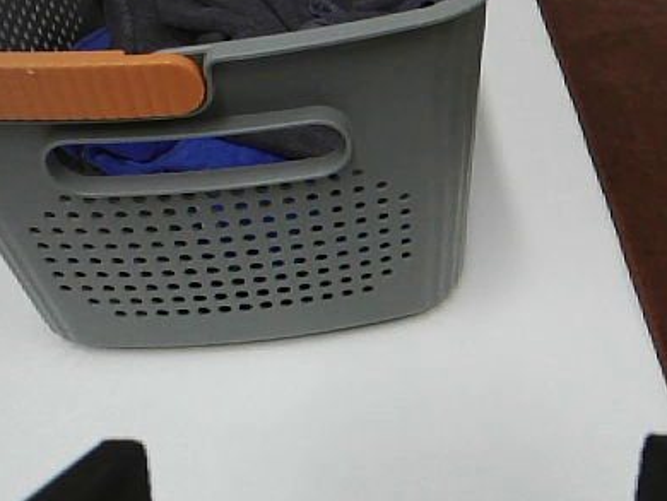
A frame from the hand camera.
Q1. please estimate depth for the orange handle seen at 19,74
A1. 31.3 centimetres

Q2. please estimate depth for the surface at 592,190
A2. 51.2 centimetres

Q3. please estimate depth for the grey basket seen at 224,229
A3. 38.2 centimetres

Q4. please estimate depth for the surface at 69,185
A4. 36.1 centimetres

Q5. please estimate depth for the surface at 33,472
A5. 41.8 centimetres

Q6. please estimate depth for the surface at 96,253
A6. 39.7 centimetres

